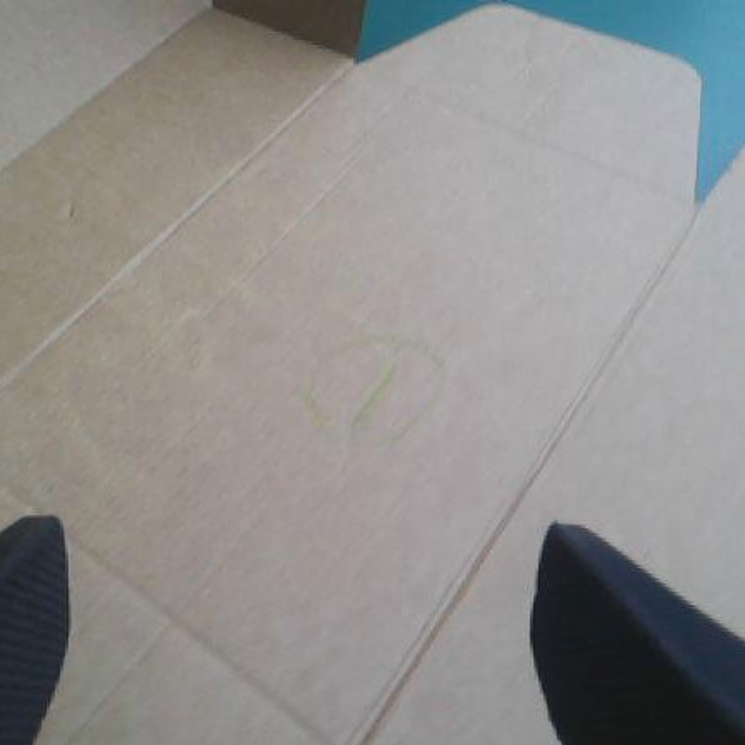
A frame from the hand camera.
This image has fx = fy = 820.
The straight-line distance between the gripper tips and the flat lid seen at 310,335 is 21 centimetres.
